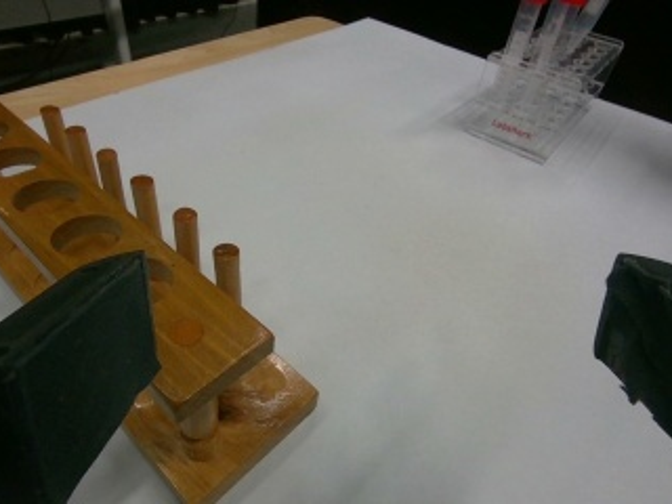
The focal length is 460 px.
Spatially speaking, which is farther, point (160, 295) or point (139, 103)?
point (139, 103)

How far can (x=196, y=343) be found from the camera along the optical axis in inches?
5.12

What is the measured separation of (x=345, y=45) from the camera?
0.57 metres

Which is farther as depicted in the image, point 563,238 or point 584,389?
point 563,238

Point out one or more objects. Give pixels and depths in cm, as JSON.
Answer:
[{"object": "wooden rack", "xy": [202, 341], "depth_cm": 13.1}, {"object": "white table", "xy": [391, 242], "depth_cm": 30.4}]

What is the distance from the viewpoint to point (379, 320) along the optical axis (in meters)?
0.26

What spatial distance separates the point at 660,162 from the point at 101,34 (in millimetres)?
2254

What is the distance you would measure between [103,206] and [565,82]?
0.37 m

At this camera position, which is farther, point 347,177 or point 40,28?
point 40,28

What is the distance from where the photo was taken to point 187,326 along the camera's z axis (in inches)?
5.27

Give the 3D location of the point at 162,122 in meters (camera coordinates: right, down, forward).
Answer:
(-0.146, -0.109, 0.382)

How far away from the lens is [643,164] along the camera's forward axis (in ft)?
1.39

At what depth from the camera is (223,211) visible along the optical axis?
308 millimetres

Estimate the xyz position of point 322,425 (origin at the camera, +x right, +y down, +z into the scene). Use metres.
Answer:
(-0.006, 0.078, 0.206)

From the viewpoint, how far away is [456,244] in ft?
1.02

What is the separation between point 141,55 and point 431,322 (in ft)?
6.89

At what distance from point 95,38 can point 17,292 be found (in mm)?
2183

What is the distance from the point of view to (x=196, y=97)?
1.383 ft
